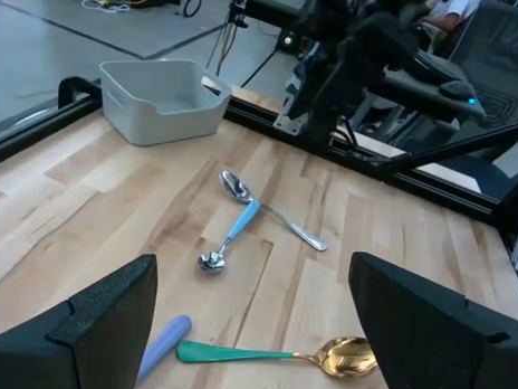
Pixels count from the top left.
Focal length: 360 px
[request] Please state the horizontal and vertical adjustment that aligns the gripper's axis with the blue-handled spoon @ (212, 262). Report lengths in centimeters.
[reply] 2.1 left, then 14.3 down
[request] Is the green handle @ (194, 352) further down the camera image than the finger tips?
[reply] yes
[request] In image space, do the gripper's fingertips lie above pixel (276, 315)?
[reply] yes
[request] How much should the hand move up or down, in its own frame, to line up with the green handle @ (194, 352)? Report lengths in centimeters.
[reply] 18.3 down
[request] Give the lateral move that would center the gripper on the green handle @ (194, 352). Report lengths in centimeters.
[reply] 3.5 left
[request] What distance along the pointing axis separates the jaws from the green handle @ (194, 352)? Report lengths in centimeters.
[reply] 16.7
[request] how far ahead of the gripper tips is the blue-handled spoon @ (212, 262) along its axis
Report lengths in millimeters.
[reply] 263
